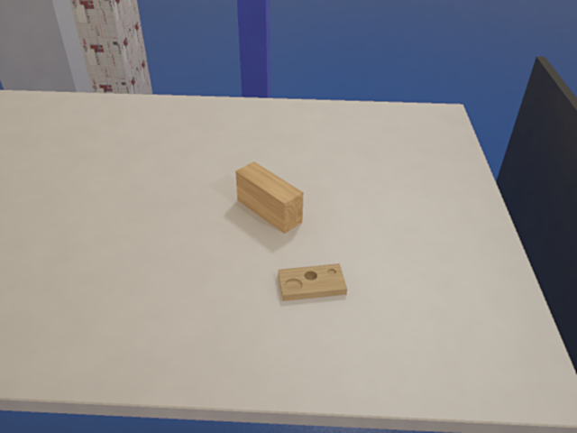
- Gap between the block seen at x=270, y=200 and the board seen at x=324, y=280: 9.8 centimetres
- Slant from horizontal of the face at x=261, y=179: 0°
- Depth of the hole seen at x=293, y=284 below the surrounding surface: 0.4 centimetres
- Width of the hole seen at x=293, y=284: 2.8 centimetres
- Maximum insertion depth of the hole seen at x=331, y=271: 0.4 centimetres
